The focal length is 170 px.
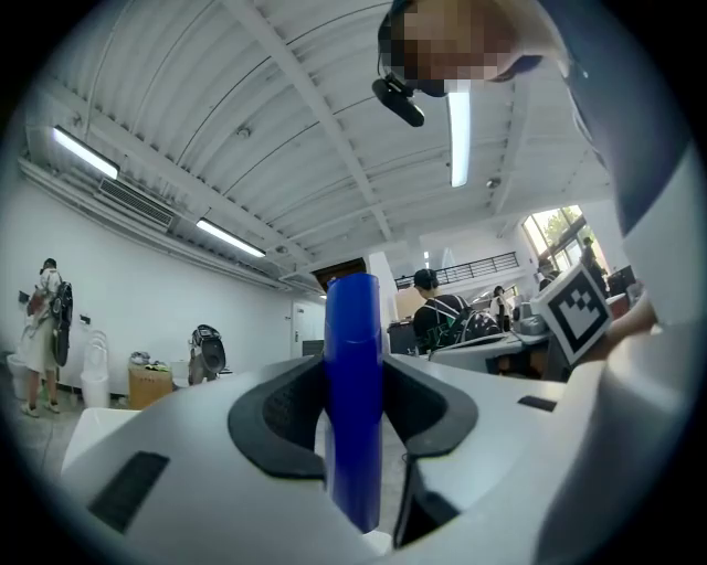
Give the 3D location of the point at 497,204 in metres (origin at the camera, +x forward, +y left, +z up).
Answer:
(1.894, -2.157, 1.091)

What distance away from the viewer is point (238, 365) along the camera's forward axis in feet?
8.942

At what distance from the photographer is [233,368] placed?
2.627 meters

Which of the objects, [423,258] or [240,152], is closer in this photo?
[240,152]

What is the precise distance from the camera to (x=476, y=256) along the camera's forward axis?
21.160 ft

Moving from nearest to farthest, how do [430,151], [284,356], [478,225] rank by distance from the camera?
[430,151] → [478,225] → [284,356]

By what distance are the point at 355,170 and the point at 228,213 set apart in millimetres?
1656

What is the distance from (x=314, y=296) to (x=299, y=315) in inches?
39.17

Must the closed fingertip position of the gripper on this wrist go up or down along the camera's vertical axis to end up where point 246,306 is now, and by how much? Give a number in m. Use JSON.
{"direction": "down", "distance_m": 0.570}

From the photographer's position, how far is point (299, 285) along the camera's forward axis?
4.082 metres

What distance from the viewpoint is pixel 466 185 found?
1861 millimetres

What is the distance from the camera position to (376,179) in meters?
1.796

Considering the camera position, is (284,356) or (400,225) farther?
(284,356)

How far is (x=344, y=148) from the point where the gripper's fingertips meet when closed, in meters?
1.674

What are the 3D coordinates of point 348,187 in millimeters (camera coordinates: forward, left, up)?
(1882, 48, 1109)

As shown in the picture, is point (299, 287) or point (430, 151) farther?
point (299, 287)

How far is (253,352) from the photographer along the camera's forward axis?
312.9cm

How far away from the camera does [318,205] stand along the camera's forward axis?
6.991 ft

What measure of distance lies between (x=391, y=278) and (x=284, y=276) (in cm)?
296.9

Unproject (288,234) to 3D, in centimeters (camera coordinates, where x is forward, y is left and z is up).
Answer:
(263.8, 106.2, 72.7)

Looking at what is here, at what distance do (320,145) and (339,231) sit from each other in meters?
1.454

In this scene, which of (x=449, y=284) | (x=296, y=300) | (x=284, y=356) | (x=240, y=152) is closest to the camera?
(x=240, y=152)

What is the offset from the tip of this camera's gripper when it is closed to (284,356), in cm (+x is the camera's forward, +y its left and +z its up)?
(377.1, 175.9, -199.2)

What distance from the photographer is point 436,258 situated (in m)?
7.209

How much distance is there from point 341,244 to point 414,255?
1.306 meters

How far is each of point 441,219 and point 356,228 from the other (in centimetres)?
142.2

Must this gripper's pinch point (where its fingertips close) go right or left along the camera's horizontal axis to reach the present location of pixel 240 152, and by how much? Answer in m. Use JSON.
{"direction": "left", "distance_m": 1.129}
